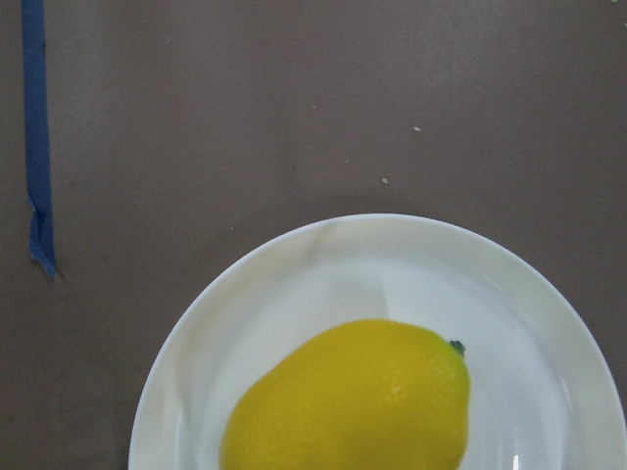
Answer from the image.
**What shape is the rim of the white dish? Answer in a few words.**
Round, like a circle

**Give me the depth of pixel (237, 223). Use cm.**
19.4

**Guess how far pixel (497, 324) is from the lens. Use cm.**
18.7

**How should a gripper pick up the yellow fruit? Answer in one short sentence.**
Grip it gently around its middle so that it doesn't slip or roll away.

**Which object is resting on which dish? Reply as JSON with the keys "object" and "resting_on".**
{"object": "yellow lemon", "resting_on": "white plate"}

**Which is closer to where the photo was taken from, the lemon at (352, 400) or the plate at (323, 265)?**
lemon

